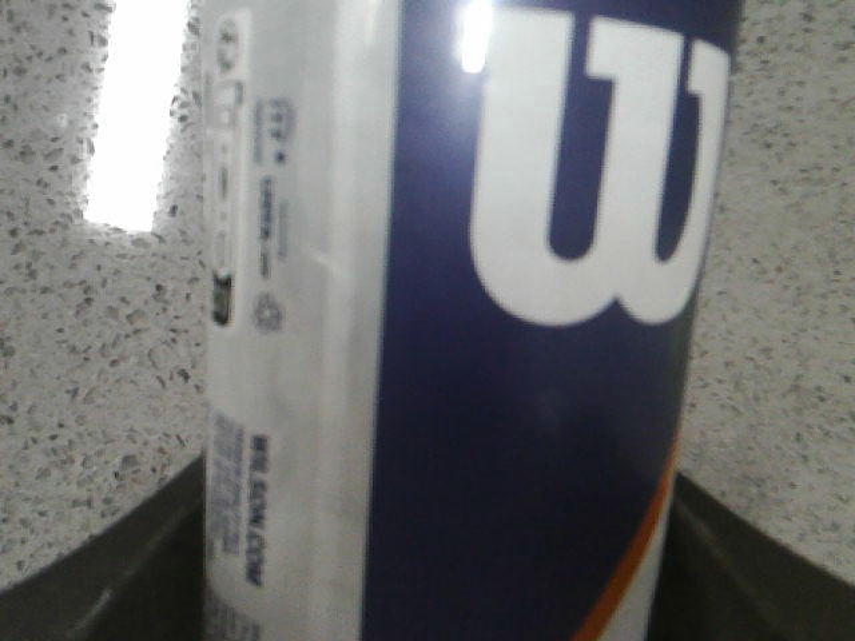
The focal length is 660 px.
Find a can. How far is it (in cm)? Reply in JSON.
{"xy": [458, 190], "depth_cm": 6.4}
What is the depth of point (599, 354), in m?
0.07
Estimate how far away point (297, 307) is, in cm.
6.7
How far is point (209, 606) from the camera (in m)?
0.07
